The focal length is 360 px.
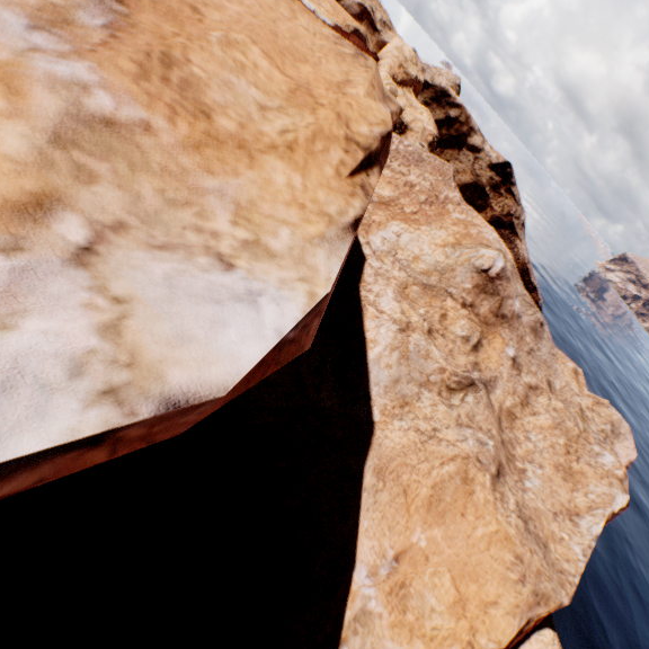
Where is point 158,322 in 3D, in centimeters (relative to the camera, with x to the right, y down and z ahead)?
(-132, -1, 285)

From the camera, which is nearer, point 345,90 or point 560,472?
point 345,90

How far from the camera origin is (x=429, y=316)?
1948 cm

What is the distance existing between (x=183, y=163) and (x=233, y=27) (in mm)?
3198

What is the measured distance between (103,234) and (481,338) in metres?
20.0

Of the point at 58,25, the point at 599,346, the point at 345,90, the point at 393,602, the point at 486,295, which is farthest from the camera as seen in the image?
the point at 599,346

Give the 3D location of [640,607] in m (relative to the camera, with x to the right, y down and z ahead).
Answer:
(23.92, 21.44, 27.74)

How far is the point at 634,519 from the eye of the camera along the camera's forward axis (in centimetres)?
3614

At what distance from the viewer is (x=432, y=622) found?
11.2 m

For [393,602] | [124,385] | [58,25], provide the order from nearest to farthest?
[124,385], [58,25], [393,602]

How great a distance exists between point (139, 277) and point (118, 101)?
2.26 m

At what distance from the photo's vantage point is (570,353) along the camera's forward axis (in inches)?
2137

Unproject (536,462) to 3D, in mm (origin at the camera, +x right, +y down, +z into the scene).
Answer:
(9920, 6442, 17012)

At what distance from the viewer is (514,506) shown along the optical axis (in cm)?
1404

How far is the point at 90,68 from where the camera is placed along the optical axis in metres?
3.79

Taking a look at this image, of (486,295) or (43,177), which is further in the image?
(486,295)

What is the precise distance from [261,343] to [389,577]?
462 inches

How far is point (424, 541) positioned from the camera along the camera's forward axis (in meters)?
12.3

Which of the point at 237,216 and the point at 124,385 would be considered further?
the point at 237,216

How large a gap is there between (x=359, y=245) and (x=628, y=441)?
1889 centimetres

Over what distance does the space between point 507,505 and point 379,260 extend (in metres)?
13.0

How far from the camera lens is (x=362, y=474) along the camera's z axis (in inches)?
516

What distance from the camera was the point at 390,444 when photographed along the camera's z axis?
13.8 metres
